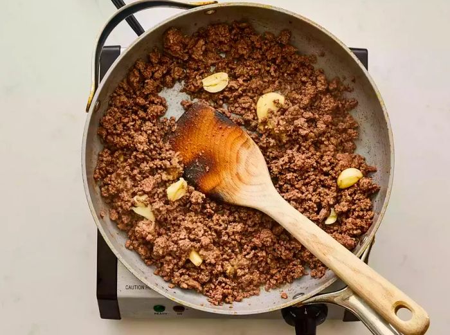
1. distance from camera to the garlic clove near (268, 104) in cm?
About 77.3 cm
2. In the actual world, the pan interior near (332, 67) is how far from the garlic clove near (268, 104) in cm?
About 7.0 cm
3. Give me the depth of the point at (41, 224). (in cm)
About 82.7 cm
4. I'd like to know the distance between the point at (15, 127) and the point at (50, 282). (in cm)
About 16.1 cm
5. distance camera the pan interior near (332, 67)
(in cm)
About 77.6 cm
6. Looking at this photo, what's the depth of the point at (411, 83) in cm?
About 83.7 cm
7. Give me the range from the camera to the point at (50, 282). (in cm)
About 82.7 cm
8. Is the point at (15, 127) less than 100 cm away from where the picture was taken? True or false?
True
